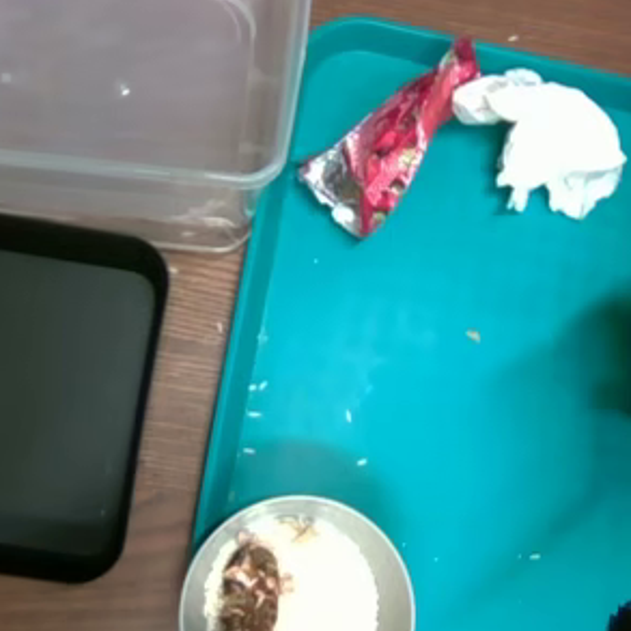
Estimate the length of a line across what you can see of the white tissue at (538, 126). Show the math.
Real size ≈ 9.9 cm
Edges: (507, 70), (587, 213)
Size in the image = sqrt((587 - 507)^2 + (213 - 70)^2) = 164 px
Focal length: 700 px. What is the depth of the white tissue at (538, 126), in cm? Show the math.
Distance = focal length * real size / size in the image = 700 * 9.9 / 164 = 42.3 cm
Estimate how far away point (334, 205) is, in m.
0.413
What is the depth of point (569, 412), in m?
0.426
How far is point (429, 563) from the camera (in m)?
0.407
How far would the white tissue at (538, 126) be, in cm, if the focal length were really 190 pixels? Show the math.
Distance = focal length * real size / size in the image = 190 * 9.9 / 164 = 11.5 cm
